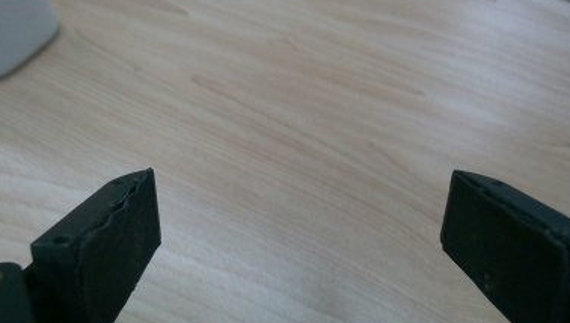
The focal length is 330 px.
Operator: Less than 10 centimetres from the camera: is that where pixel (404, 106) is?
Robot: Nope
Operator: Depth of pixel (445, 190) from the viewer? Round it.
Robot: Around 19 centimetres
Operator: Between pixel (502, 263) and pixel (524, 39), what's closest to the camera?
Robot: Pixel (502, 263)
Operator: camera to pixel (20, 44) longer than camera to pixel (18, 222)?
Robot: Yep
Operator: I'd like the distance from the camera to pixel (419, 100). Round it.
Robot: Around 22 centimetres
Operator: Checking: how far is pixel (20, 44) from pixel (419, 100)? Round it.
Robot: Around 25 centimetres
